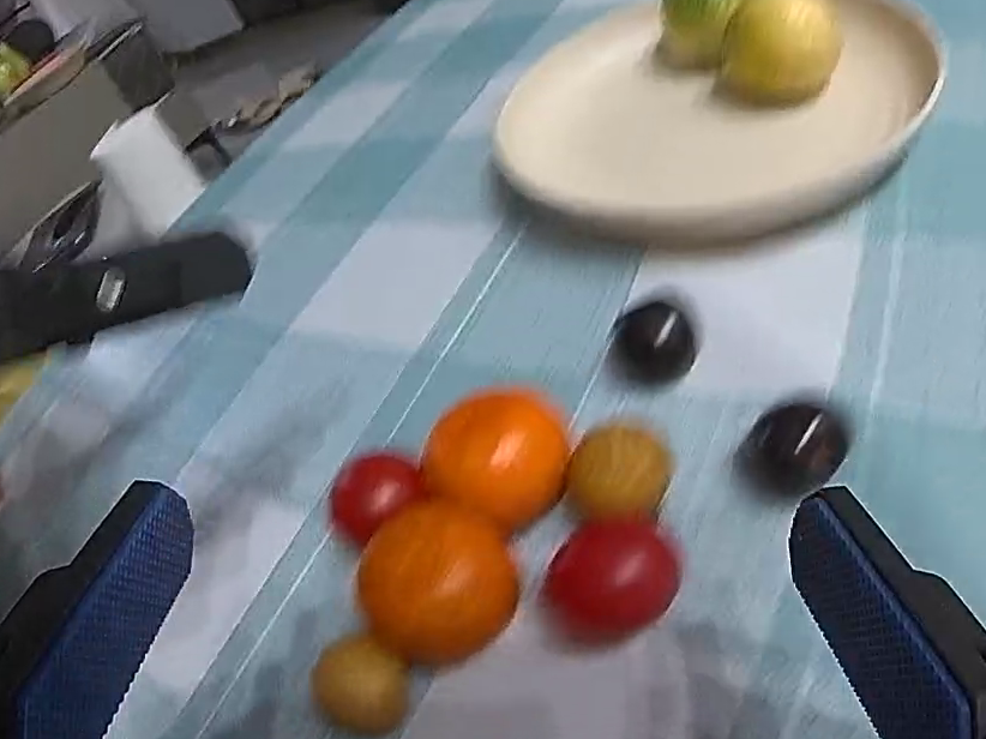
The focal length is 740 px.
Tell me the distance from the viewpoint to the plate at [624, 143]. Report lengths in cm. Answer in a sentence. In this image, the depth of the plate at [624, 143] is roughly 31.6 centimetres.
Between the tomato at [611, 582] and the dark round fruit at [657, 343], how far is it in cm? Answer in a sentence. Taking depth into account, the dark round fruit at [657, 343] and the tomato at [611, 582] are 7.6 centimetres apart.
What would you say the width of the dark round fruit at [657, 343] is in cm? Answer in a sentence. From the image, the width of the dark round fruit at [657, 343] is estimated at 2.4 centimetres.
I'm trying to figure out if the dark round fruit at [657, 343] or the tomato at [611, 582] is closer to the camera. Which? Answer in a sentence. Of the dark round fruit at [657, 343] and the tomato at [611, 582], nearest the camera position is the tomato.
